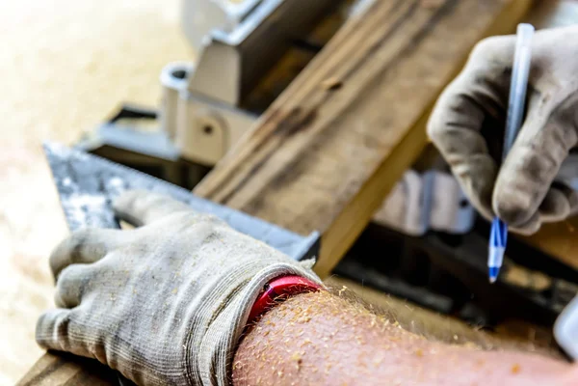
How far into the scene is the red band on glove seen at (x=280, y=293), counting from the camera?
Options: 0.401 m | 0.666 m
0.401 m
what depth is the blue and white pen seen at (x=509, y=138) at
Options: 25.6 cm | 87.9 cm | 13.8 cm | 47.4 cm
47.4 cm
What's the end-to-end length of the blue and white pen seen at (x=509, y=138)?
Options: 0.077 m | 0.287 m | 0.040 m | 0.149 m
0.149 m
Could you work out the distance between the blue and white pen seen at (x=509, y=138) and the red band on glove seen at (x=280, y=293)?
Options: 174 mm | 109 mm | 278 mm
174 mm
